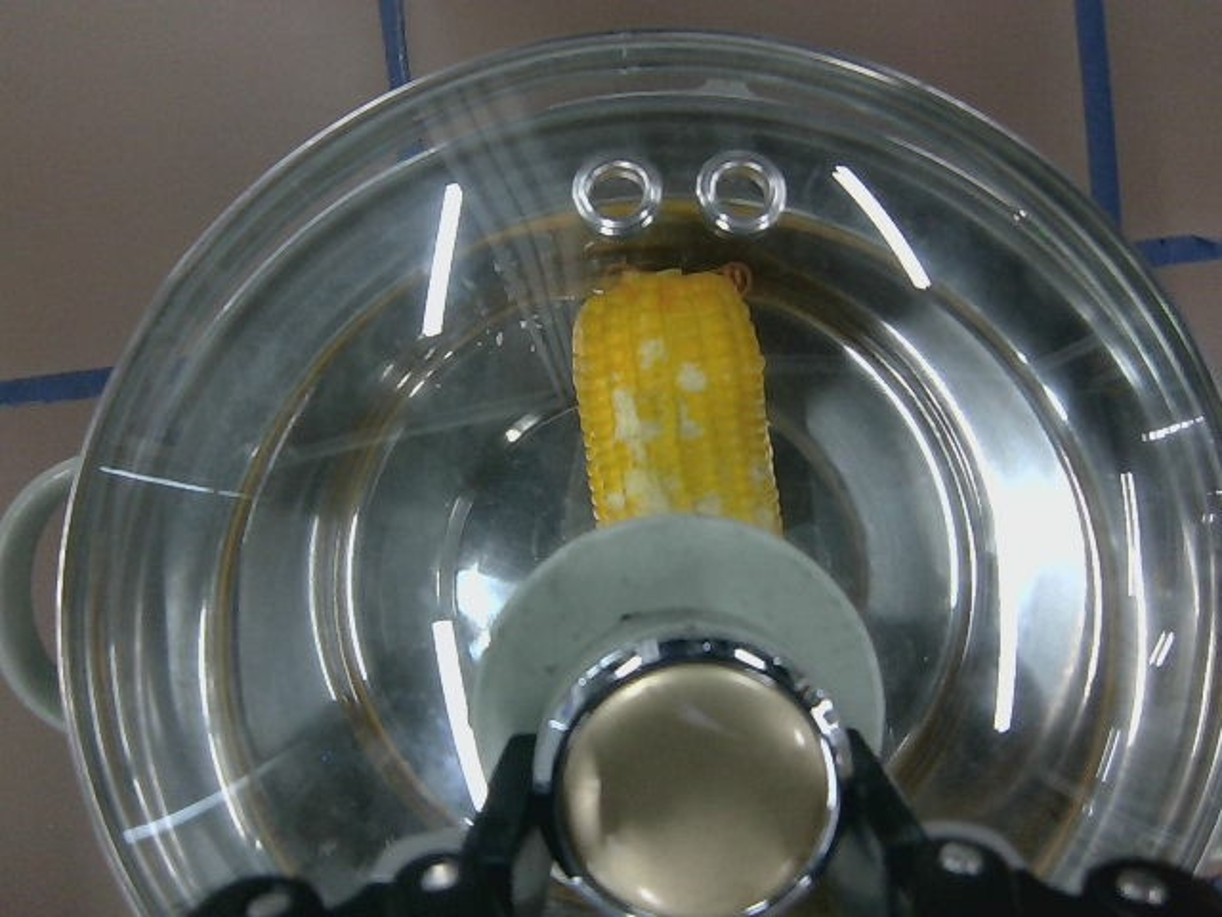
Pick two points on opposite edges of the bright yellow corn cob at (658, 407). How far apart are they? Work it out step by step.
Physical span ~ 4.8 cm
Edge pixels: (582, 416), (762, 396)
Span in the image = sqrt((762 - 582)**2 + (416 - 396)**2) = 181 px
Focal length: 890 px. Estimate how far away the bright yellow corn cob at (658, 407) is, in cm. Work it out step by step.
Distance = focal length * physical span / span in the image = 890 * 4.8 / 181 = 23.6 cm
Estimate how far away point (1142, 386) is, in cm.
18.3
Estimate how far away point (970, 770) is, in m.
0.235
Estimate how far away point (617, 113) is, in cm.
18.5
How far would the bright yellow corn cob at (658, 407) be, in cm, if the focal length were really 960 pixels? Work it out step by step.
Distance = focal length * physical span / span in the image = 960 * 4.8 / 181 = 25.5 cm
